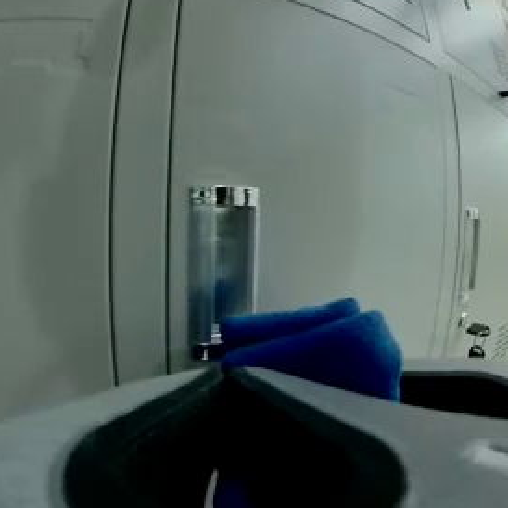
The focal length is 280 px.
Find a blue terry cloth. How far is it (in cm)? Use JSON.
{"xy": [240, 330], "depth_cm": 12.8}
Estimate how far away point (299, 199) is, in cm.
18.1
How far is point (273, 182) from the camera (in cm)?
17.4
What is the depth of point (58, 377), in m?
0.140
